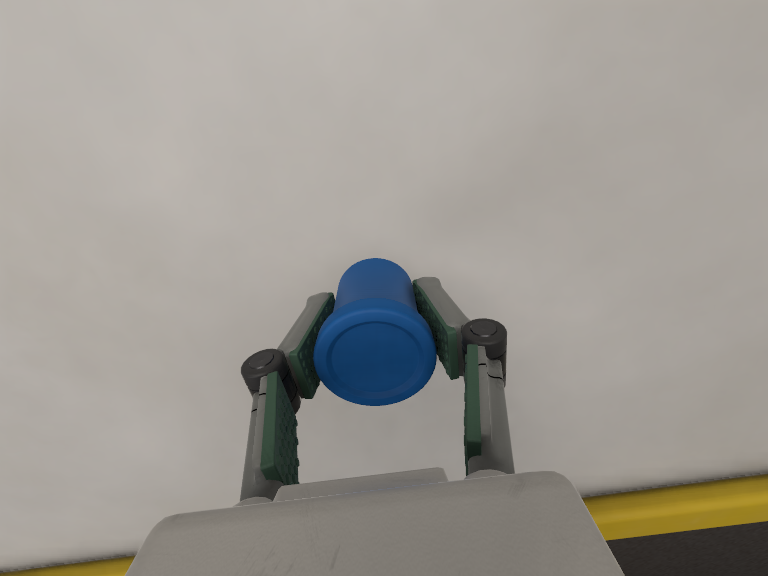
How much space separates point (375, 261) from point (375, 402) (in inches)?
2.69

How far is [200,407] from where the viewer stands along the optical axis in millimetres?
303

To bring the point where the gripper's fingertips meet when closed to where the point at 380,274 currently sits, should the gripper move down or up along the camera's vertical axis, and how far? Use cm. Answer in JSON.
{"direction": "up", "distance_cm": 2.0}

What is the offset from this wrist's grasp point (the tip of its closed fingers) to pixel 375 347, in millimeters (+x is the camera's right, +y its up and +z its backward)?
(1, -9, 37)

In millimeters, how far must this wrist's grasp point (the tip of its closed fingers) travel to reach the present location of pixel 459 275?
111

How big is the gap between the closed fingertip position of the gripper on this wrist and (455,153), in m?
0.12

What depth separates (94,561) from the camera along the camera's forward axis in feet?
1.39

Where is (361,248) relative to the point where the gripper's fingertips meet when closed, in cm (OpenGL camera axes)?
(-1.3, 4.3, -7.6)

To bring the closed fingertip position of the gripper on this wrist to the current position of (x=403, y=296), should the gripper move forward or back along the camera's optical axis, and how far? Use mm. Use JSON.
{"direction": "back", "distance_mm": 21}

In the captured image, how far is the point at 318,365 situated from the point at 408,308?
0.04 metres

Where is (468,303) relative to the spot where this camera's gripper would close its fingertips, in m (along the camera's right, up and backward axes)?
(0.074, 0.001, -0.100)

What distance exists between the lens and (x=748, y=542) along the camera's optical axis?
2.08 metres

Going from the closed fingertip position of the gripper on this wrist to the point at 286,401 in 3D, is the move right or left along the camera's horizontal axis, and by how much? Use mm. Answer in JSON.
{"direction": "left", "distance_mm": 31}

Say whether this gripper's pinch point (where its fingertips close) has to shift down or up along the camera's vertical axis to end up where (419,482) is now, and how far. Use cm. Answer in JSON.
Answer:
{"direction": "down", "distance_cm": 2.4}

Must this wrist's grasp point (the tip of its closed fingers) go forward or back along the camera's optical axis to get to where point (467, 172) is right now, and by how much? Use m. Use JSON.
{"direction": "forward", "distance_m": 0.053}

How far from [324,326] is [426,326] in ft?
0.13

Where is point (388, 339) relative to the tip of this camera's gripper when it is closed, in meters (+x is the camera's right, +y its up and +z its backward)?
(0.006, -0.006, 0.039)

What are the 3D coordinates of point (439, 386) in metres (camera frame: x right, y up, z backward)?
(0.053, -0.094, -0.298)

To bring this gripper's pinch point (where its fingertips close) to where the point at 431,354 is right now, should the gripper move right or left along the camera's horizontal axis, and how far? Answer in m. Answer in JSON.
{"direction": "right", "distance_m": 0.022}

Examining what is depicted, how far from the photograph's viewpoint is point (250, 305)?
254 millimetres
